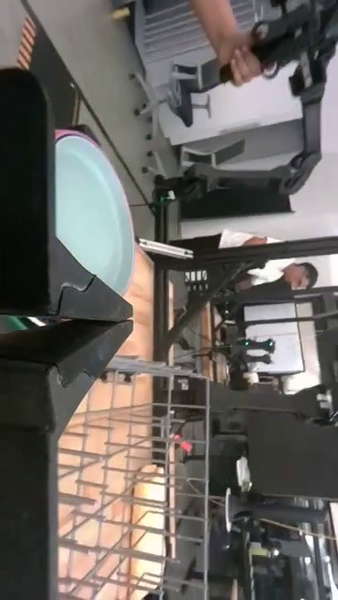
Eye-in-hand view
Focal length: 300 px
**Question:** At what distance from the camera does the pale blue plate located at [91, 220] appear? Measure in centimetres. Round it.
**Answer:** 37

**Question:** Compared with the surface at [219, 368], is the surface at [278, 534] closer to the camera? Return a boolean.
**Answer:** False

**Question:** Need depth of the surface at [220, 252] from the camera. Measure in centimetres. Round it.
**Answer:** 81

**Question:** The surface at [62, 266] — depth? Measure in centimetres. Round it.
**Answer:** 6

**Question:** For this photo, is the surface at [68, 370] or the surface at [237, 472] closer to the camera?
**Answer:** surface at [68, 370]

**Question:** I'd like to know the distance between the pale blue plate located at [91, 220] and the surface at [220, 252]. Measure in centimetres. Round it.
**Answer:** 50

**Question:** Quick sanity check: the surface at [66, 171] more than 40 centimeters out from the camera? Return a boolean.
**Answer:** False

